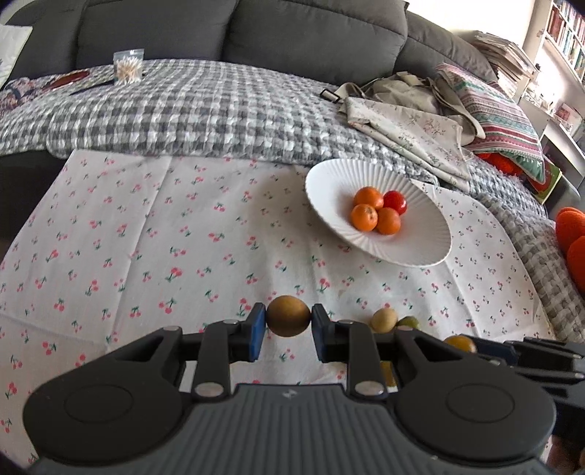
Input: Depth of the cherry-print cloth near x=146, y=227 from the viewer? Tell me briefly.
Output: Around 29 centimeters.
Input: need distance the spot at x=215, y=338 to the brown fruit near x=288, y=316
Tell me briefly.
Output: Around 6 centimeters.
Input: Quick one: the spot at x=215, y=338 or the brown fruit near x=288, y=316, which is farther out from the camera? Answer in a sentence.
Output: The brown fruit near x=288, y=316 is farther.
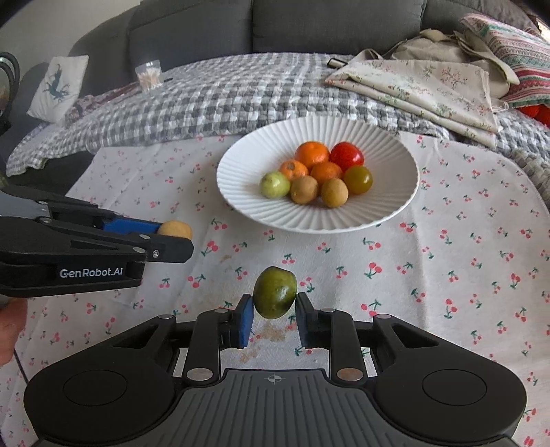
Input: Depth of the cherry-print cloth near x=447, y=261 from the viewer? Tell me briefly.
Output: Around 20 centimeters.
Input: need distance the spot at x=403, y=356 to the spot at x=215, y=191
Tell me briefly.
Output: Around 28 centimeters.
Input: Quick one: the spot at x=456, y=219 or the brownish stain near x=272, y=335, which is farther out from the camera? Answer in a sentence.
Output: The spot at x=456, y=219 is farther.
